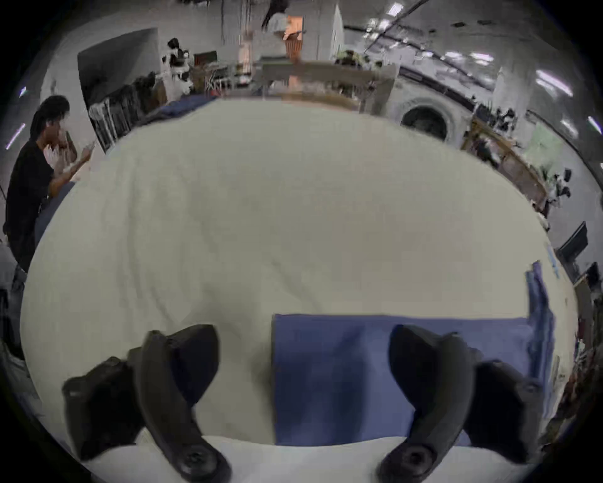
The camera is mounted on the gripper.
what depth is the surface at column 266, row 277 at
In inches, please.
6.1 in.

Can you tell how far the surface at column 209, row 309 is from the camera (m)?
0.133 m.

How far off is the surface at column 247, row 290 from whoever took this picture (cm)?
14.6 cm.

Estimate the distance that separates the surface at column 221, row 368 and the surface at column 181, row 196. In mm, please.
212 mm.

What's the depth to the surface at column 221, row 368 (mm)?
101 mm.

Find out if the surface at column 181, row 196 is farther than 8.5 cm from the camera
Yes.

